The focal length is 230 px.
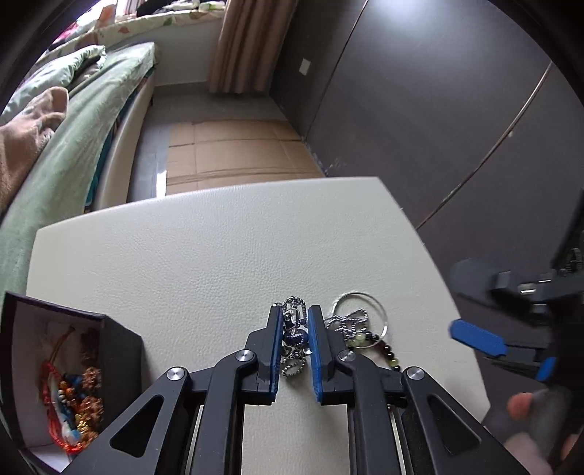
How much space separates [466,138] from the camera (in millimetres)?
382

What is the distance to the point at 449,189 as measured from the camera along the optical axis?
47.4 centimetres

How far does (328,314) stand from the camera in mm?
173

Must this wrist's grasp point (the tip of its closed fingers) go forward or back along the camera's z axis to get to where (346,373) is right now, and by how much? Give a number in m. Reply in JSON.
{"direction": "back", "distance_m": 0.057}

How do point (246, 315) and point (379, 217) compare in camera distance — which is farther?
point (379, 217)

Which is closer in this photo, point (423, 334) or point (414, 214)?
point (423, 334)

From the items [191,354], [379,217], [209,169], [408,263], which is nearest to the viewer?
[191,354]

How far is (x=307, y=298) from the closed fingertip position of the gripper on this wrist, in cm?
4.5

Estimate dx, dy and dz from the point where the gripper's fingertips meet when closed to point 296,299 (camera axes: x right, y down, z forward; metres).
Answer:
(0.002, -0.002, 0.032)

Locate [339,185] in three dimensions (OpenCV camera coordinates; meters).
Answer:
(0.053, -0.081, 0.253)

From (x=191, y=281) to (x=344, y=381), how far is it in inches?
5.08

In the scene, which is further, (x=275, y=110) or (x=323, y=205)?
(x=275, y=110)

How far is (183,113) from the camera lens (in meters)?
0.98

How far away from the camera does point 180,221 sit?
6.90 inches

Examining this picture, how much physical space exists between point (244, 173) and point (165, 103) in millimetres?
872

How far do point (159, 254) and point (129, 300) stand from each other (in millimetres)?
44

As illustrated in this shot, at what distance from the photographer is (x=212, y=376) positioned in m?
0.07

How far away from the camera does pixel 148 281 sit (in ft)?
0.47

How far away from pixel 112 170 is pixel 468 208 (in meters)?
0.90

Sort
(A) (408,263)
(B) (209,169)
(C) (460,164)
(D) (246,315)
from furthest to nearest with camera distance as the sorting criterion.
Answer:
(B) (209,169) → (C) (460,164) → (A) (408,263) → (D) (246,315)

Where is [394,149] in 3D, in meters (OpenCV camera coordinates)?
(0.319, -0.332, 0.608)

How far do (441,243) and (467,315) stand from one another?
0.720 feet

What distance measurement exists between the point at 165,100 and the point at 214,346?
5.153ft

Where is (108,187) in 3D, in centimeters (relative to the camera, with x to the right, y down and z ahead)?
(-43.1, -15.4, 37.5)

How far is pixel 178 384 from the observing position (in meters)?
0.06

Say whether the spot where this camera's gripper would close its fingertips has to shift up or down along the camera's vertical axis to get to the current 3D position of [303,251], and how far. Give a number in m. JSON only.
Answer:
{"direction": "up", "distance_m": 0.037}

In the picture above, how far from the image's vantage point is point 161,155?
0.79 m
